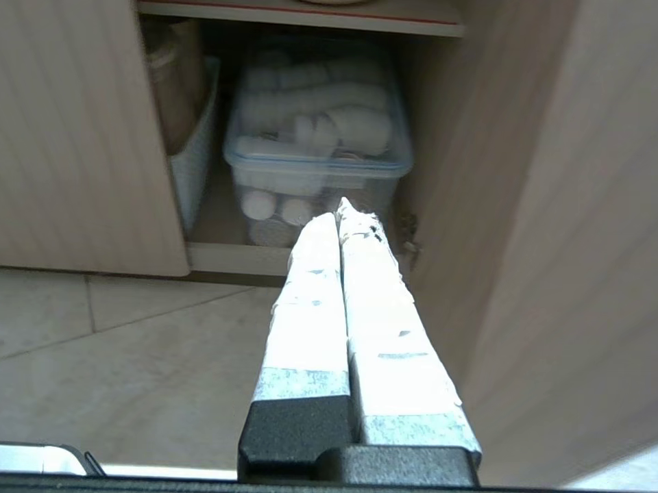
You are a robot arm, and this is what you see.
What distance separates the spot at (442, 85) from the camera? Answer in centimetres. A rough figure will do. Approximately 67 centimetres.
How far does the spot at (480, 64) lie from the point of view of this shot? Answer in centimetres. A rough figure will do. Approximately 54 centimetres.
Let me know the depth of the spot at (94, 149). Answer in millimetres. Approximately 602 millimetres.
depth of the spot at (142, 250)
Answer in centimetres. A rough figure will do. Approximately 77 centimetres.
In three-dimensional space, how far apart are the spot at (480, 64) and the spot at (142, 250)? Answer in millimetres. Approximately 611 millimetres.
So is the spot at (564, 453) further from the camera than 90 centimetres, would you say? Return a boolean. False
